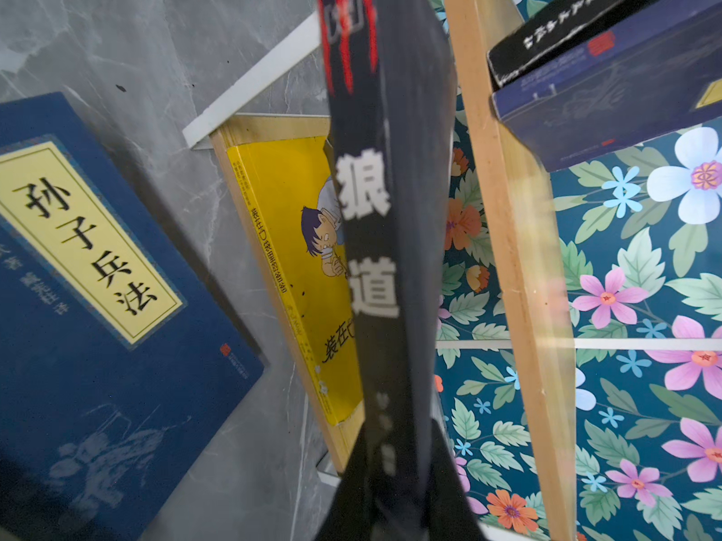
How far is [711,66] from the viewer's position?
105 millimetres

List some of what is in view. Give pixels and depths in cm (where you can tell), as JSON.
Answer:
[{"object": "dark wolf book", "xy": [384, 224]}, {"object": "yellow book", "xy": [290, 244], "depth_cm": 23.1}]

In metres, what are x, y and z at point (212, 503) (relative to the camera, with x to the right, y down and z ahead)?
(-0.099, 0.148, 0.225)

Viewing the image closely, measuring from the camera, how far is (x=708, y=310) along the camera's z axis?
0.954 ft

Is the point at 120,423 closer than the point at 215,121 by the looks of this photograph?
Yes

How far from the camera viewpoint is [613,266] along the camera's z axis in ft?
1.084

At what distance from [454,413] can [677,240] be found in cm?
39.5

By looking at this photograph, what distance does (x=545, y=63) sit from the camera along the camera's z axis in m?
0.100

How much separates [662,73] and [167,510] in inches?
12.95

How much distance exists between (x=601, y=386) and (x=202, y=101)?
533mm

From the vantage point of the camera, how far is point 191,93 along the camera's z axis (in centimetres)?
23.5

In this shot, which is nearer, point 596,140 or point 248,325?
point 596,140

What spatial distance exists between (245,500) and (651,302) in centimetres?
44.7

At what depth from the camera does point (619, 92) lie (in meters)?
0.111

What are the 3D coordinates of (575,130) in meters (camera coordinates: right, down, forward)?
(0.109, -0.067, 0.141)

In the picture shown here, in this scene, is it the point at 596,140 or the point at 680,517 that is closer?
the point at 596,140

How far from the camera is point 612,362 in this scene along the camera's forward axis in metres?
0.363

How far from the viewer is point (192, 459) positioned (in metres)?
0.198
